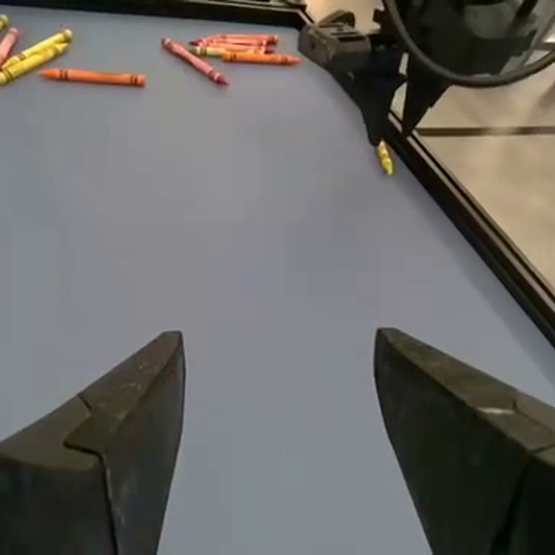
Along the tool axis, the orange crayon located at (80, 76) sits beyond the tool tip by 376 millimetres.
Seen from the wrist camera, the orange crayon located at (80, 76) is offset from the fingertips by 144 millimetres to the left.
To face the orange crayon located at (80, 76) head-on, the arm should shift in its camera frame up.
